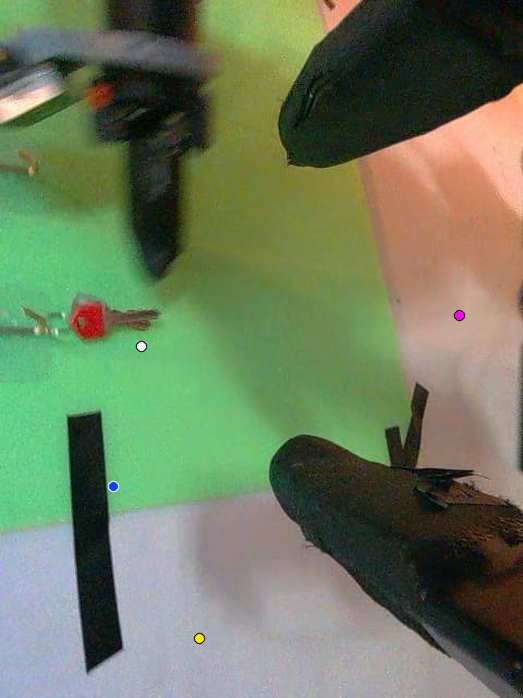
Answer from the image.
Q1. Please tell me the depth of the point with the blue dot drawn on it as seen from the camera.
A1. 222 mm from the camera.

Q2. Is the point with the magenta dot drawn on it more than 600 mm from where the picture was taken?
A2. no

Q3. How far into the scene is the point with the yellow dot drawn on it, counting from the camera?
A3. 223 mm or so.

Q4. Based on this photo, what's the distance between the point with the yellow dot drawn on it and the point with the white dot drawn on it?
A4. Just about 154 mm.

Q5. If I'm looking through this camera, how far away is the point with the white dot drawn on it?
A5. The camera is 249 mm from the point with the white dot drawn on it.

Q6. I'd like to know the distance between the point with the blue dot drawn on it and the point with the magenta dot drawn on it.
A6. Around 354 mm, point to point.

